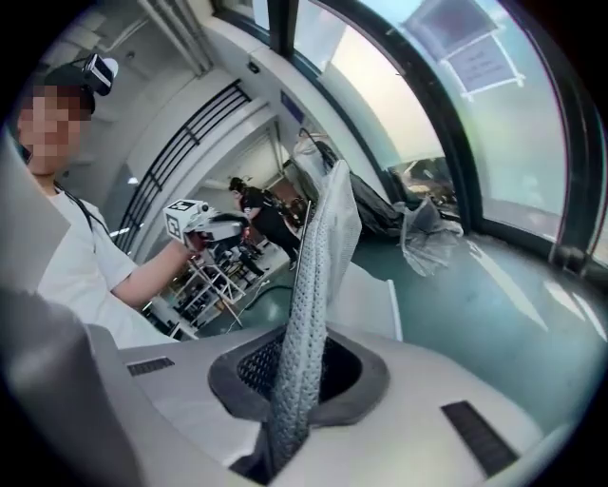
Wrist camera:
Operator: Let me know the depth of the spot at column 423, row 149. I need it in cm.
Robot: ~83.7 cm
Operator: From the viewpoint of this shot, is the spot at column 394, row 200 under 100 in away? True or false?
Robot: true
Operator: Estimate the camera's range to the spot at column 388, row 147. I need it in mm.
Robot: ~1147 mm
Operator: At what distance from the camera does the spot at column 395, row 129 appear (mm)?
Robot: ~905 mm
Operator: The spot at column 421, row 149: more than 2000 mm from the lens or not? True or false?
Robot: false
